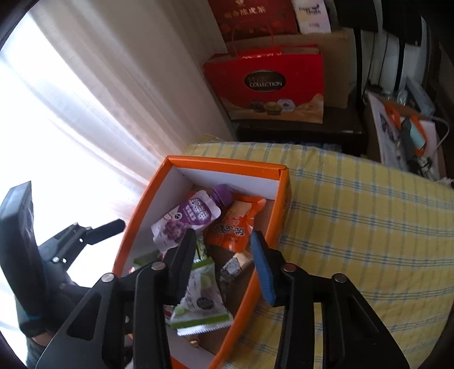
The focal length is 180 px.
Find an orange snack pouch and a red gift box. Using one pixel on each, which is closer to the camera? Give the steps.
Orange snack pouch: pixel (230, 233), depth ~ 20.6 cm
Red gift box: pixel (278, 83), depth ~ 38.5 cm
Comparison: 20.6 < 38.5
Answer: orange snack pouch
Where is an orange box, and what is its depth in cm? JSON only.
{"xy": [252, 178], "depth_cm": 18.7}
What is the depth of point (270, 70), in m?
0.357
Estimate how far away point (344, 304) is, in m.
0.046
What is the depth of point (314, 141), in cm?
48.5
